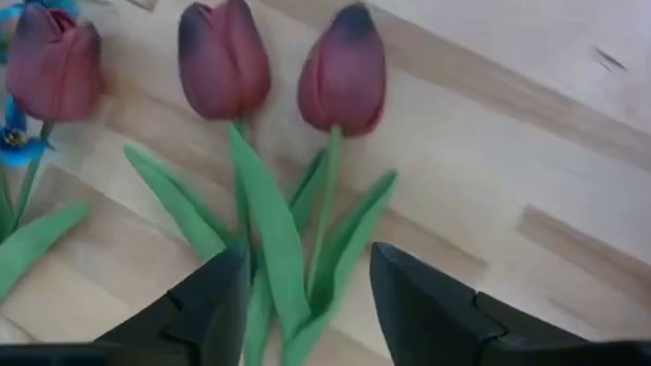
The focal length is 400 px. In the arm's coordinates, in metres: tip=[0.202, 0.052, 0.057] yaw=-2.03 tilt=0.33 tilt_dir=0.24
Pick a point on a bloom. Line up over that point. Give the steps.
Bloom: at (55, 76)
Where the gripper would land: (339, 220)
Offset right in the image: about -0.113 m
Offset up in the image: about 0.061 m
Image right, in the arm's axes = (cos(yaw), sin(yaw)) = (cos(-2.03), sin(-2.03)) = (-0.443, -0.896)
Image up, in the arm's axes = (-sin(yaw), cos(yaw)) = (0.896, -0.443)
Move = offset right * image right + offset up * image up = -0.113 * (-0.443, -0.896) + 0.061 * (0.896, -0.443) = (0.105, 0.074) m
New position = tip + move = (0.202, 0.052) + (0.105, 0.074) = (0.307, 0.126) m
Distance to move = sqrt(0.105^2 + 0.074^2) = 0.128 m
Already lined up (within 0.02 m)? 0.128 >= 0.02, so no
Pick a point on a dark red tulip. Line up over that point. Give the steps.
Dark red tulip: at (344, 73)
Where the gripper would land: (339, 220)
Offset right in the image: about 0.002 m
Offset up in the image: about 0.058 m
Image right, in the arm's axes = (cos(yaw), sin(yaw)) = (cos(-2.03), sin(-2.03)) = (-0.443, -0.896)
Image up, in the arm's axes = (-sin(yaw), cos(yaw)) = (0.896, -0.443)
Move = offset right * image right + offset up * image up = 0.002 * (-0.443, -0.896) + 0.058 * (0.896, -0.443) = (0.051, -0.027) m
New position = tip + move = (0.202, 0.052) + (0.051, -0.027) = (0.253, 0.025) m
Distance to move = sqrt(0.051^2 + (-0.027)^2) = 0.058 m
Already lined up (within 0.02 m)? 0.058 >= 0.02, so no
